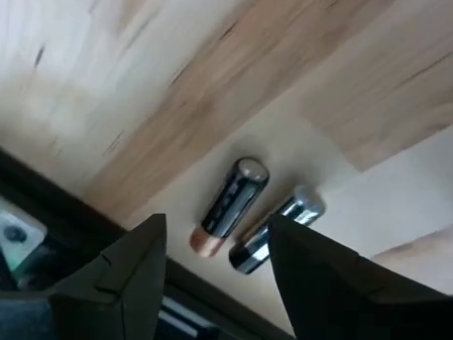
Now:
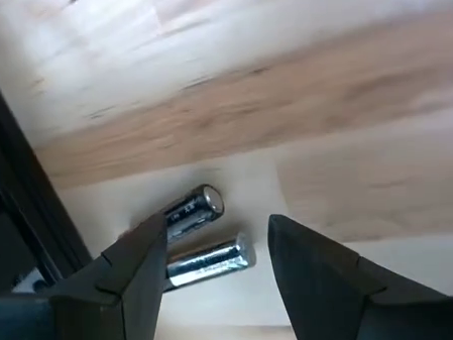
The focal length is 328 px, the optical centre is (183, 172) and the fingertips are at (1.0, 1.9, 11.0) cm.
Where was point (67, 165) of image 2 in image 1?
[116, 198]
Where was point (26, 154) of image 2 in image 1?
[78, 206]
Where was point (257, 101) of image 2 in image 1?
[243, 59]
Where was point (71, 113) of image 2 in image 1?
[92, 154]
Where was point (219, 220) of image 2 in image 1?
[269, 184]
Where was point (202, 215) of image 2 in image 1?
[249, 190]
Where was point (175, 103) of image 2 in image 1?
[171, 102]
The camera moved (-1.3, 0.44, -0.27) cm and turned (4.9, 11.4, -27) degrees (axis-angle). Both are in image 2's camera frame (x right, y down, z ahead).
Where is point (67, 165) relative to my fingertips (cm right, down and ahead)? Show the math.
Same point in image 1: (116, 198)
Lens distortion: small
Corrected for the turn = (116, 198) rotated by (-4.9, -11.4, 27) degrees = (34, 176)
Parallax in x = 34 - 67 = -33 px
Pixels from centre = 34 - 183 = -149 px
Depth = (focal length × move right - pixels from centre × move ahead) / parallax = (328 × (-1.3) - (-149) × (-0.27)) / (-33) = (-426.4 - 40.23) / (-33) = -466.63 / (-33) = 14.1 cm
Right of the camera = (x - centre x) × depth / focal length = (67 - 183) × 14.1 / 328 = -5.0 cm
Down from the camera = (y - centre y) × depth / focal length = (165 - 172) × 14.1 / 328 = -0.3 cm
From the fingertips = (right, down, depth) - fingertips = (-5.0, -0.3, 14.1) - (1.0, 1.9, 11.0) = (-6.0, -2.2, 3.1) cm
Would the fingertips close on that exact spot? no
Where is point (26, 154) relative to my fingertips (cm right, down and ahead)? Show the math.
Same point in image 1: (78, 206)
Lens distortion: small
Corrected for the turn = (78, 206) rotated by (-4.9, -11.4, 27) degrees = (-10, 165)
Parallax in x = -10 - 26 = -36 px
Pixels from centre = -10 - 183 = -193 px
Depth = (focal length × move right - pixels from centre × move ahead) / parallax = (328 × (-1.3) - (-193) × (-0.27)) / (-36) = (-426.4 - 52.11) / (-36) = -478.51 / (-36) = 13.3 cm
Right of the camera = (x - centre x) × depth / focal length = (26 - 183) × 13.3 / 328 = -6.4 cm
Down from the camera = (y - centre y) × depth / focal length = (154 - 172) × 13.3 / 328 = -0.7 cm
From the fingertips = (right, down, depth) - fingertips = (-6.4, -0.7, 13.3) - (1.0, 1.9, 11.0) = (-7.4, -2.6, 2.3) cm
Would the fingertips close on that exact spot? no
